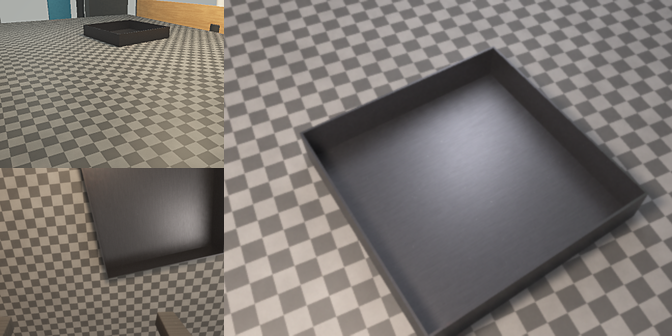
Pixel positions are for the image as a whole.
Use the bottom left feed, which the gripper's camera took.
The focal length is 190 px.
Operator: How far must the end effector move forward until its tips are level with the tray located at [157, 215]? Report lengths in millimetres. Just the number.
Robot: 333
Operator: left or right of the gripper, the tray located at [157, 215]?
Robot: right
